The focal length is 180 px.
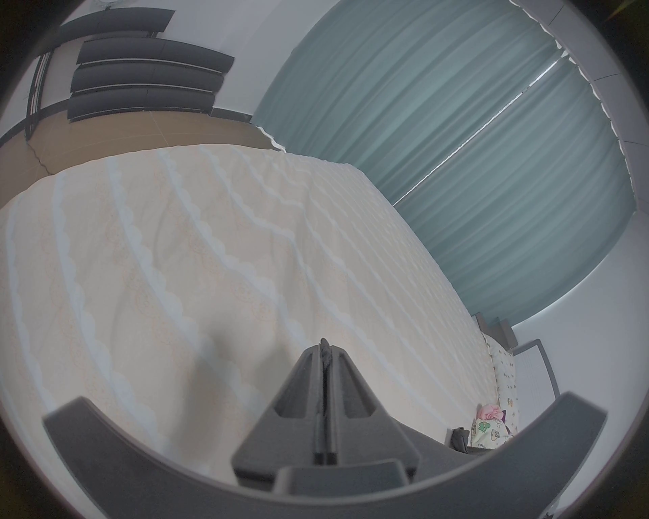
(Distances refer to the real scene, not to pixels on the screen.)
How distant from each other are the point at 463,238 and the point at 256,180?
1.51 meters

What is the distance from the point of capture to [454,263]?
1.27m

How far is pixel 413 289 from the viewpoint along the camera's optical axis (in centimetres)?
48.9

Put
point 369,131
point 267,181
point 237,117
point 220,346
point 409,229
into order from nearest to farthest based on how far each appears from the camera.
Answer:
1. point 220,346
2. point 267,181
3. point 409,229
4. point 369,131
5. point 237,117

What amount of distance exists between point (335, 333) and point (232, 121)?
209.3 cm

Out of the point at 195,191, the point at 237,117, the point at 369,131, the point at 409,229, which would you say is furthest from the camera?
the point at 237,117

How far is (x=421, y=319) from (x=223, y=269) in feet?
1.53

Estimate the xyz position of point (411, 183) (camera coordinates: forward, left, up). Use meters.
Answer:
(1.193, -0.663, 0.575)

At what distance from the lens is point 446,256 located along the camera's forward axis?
1.28 metres

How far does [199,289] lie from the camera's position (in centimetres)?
15.0

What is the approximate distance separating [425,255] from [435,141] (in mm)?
877

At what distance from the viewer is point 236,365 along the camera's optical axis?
0.434 feet

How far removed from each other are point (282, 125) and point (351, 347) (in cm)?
194.7

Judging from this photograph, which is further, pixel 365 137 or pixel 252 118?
pixel 252 118

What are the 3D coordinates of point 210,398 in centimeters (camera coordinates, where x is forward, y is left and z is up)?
(10.3, 9.1, -11.2)

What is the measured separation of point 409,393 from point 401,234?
641 millimetres

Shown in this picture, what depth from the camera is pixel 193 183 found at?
0.660 ft

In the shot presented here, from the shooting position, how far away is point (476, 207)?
1.03 m

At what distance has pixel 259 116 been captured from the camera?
1487 millimetres

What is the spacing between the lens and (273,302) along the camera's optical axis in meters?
0.19

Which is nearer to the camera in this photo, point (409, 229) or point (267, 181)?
point (267, 181)

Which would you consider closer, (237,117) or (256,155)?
(256,155)

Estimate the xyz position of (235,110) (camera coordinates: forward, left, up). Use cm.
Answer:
(130.7, 88.7, 148.9)
